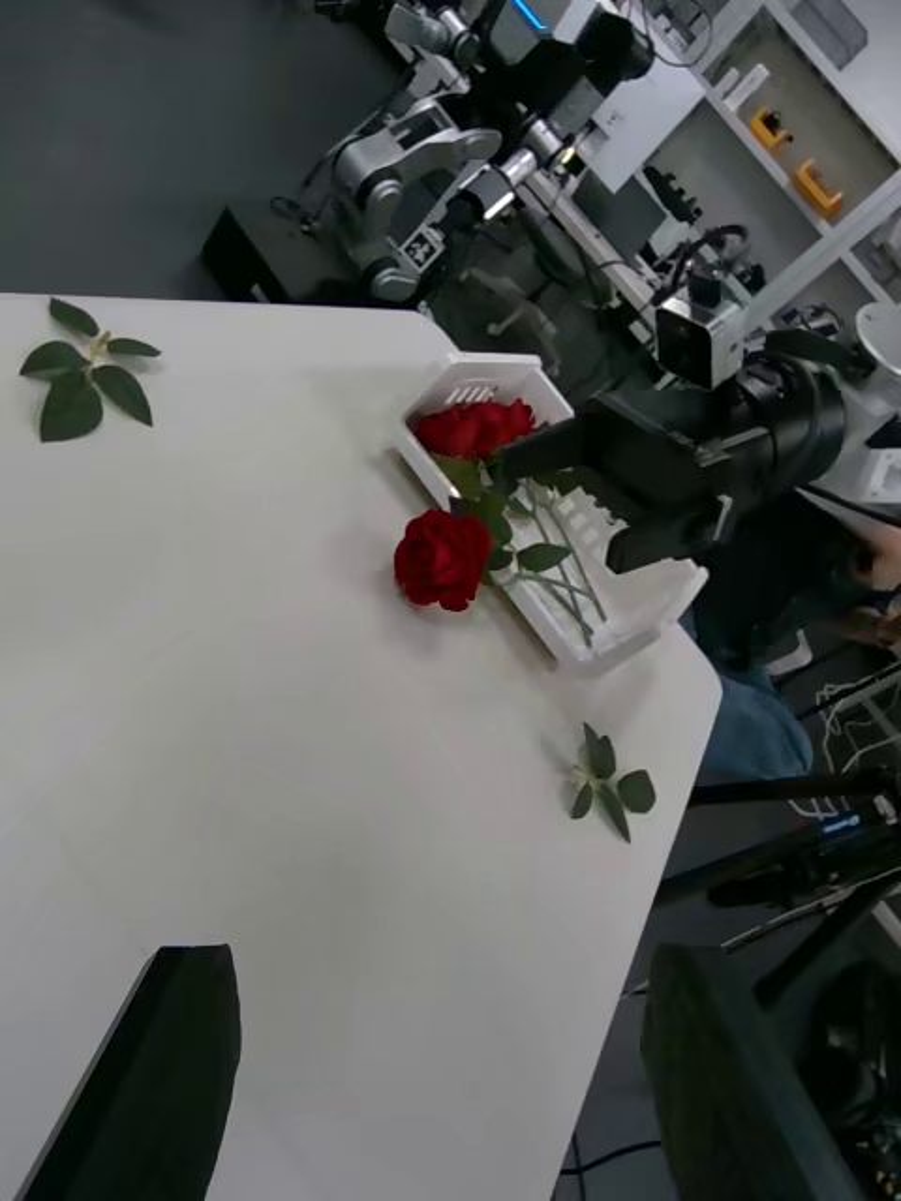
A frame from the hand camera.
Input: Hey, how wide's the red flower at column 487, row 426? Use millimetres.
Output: Somewhere near 64 mm.
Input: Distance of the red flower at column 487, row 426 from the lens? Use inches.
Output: Around 32.6 in.
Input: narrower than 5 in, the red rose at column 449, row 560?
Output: Yes.
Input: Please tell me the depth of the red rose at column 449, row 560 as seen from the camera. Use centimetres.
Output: It's 64.3 cm away.
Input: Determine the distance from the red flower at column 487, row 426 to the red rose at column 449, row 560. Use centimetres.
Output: roughly 24.9 cm
